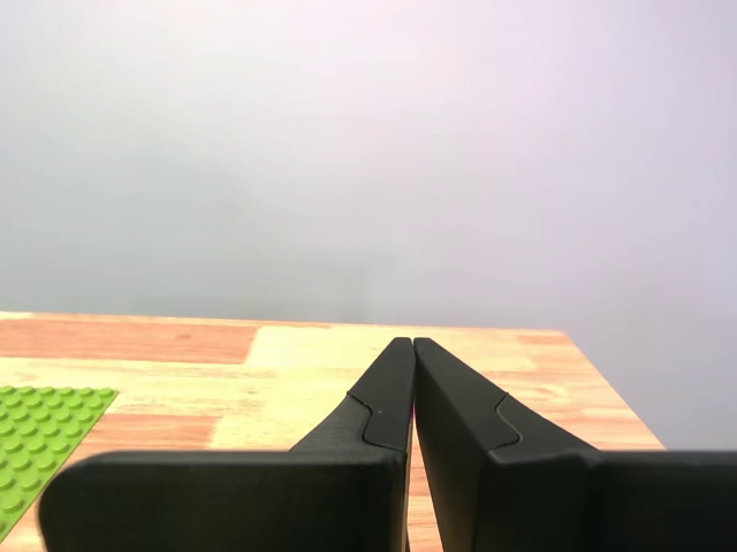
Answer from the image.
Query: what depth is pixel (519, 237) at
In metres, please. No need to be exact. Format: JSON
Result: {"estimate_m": 1.05}
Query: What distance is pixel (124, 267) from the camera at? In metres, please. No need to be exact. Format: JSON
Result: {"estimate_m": 1.04}
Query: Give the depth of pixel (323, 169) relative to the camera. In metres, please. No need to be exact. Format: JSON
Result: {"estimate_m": 0.98}
